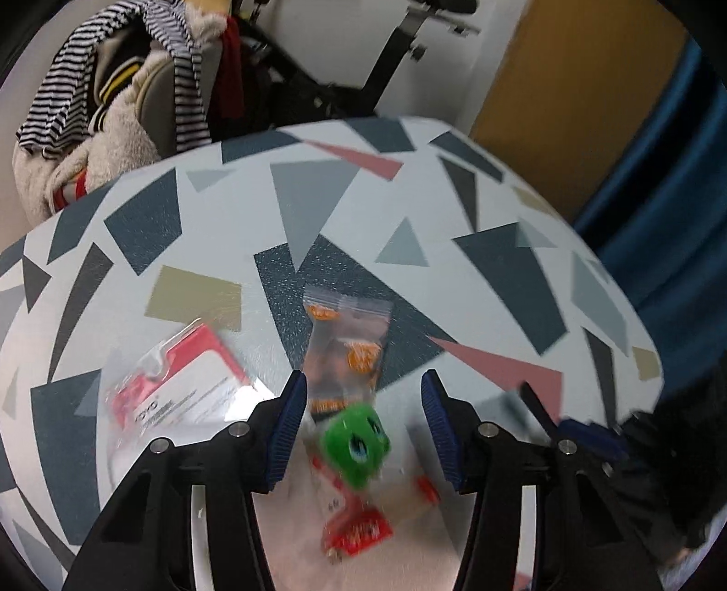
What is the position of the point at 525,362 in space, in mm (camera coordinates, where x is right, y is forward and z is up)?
(138, 207, -56)

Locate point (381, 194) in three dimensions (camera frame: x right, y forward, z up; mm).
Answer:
(19, 285, 107)

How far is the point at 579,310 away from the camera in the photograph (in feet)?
0.83

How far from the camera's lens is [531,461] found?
6.2 centimetres

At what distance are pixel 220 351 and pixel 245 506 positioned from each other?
133mm

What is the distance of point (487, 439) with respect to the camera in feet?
0.24

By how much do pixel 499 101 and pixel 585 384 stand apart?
1.576 ft

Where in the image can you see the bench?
[457, 282]

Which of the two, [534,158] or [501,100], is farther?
[534,158]

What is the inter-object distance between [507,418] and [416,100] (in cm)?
109.8

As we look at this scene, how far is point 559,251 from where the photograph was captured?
30.1 cm

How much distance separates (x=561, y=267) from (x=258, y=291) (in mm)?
331

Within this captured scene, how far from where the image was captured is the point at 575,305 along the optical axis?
25.4 cm

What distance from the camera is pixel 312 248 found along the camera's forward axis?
23.2 cm

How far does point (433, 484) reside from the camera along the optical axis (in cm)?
15.0

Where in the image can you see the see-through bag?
[347,346]

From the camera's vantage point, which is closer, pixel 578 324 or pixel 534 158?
pixel 578 324

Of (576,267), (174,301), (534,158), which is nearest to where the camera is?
(174,301)

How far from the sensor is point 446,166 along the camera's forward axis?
0.34m
